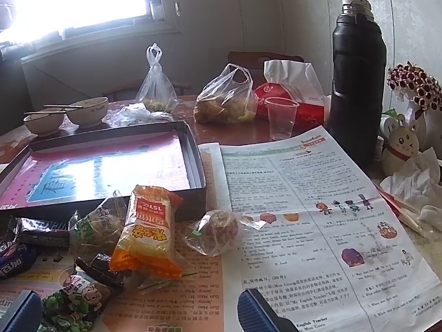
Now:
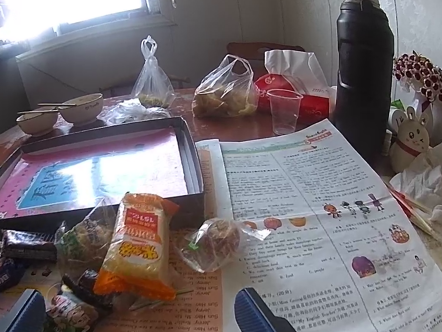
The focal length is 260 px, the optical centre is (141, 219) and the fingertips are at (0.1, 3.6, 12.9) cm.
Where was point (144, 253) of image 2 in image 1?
[154, 235]
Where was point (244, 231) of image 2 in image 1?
[242, 223]
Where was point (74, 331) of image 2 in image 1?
[88, 307]
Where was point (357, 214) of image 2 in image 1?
[347, 212]
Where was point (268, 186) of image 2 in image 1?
[264, 185]
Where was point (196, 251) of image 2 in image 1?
[200, 237]
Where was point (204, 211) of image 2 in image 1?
[205, 204]
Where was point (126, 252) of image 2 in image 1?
[138, 233]
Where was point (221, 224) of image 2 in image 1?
[221, 214]
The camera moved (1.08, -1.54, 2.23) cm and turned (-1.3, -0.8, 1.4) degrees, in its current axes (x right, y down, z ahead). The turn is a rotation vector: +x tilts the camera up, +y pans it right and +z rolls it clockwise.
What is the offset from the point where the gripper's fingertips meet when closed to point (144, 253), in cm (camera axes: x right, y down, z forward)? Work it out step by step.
Match in image 1: (154, 235)
Lens distortion: small
Corrected for the turn = (154, 235) rotated by (1.3, 0.8, -1.4) degrees = (158, 229)
Disparity in y = 229 − 253 = -24 px
Pixels from centre = 229 − 219 = 10 px
Depth = (focal length × move down − pixels from centre × move ahead) / disparity = (260 × (-1.54) − 10 × 2.23) / (-24) = (-400.4 − 22.3) / (-24) = -422.7 / (-24) = 17.6 cm
Right of the camera = (x − centre x) × depth / focal length = (144 − 141) × 17.6 / 260 = 0.2 cm
Down from the camera = (y − centre y) × depth / focal length = (253 − 219) × 17.6 / 260 = 2.3 cm
From the fingertips = (right, down, depth) − fingertips = (0.2, 2.3, 17.6) − (0.1, 3.6, 12.9) = (0.1, -1.3, 4.7) cm
Would the fingertips close on that exact spot? no
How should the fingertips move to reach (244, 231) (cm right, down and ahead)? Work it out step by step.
Match in image 1: (242, 223)
Lens distortion: too large to triangulate
Estimated depth ≈ 21.8 cm
Right of the camera ≈ 9.2 cm
Down from the camera ≈ 1.1 cm
From the fingertips = (right, down, depth) − fingertips = (9.2, 1.1, 21.8) − (0.1, 3.6, 12.9) = (9.1, -2.5, 8.9) cm
Would the fingertips close on that exact spot? no
